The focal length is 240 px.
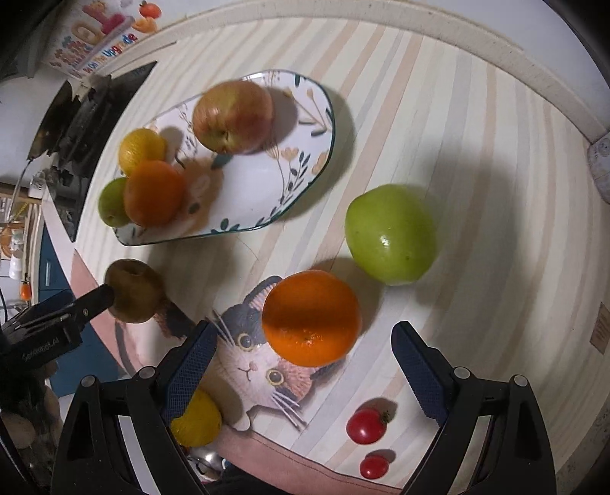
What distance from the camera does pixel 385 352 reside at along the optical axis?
0.525ft

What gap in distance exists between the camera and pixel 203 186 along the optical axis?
0.200m

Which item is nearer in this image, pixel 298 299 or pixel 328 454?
pixel 298 299

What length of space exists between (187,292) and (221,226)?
85mm

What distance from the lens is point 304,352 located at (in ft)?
0.428

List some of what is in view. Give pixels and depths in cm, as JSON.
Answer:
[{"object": "loose orange", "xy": [311, 318], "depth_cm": 12.9}, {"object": "brown pear-like fruit", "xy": [134, 291], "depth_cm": 17.1}, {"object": "lemon", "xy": [196, 423], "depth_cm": 14.9}, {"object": "floral plate", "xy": [259, 190], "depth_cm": 18.3}, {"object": "loose green apple", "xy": [391, 234], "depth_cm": 11.8}, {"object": "red apple", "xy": [233, 116], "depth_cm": 13.6}]

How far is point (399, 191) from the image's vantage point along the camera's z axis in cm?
12.2

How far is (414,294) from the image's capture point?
15.7cm

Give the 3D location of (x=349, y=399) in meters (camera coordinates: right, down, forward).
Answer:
(0.038, 0.114, 0.164)

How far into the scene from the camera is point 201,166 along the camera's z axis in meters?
0.202

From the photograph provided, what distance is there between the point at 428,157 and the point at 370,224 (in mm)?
95

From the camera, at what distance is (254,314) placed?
188mm

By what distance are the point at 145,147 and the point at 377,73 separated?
0.793 ft

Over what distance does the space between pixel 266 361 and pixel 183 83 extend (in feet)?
1.231

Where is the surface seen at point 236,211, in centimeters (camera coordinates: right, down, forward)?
(-5.3, -3.9, 18.2)

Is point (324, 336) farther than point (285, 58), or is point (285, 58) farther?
point (285, 58)

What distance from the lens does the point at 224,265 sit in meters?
0.198

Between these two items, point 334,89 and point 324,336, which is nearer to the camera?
point 324,336
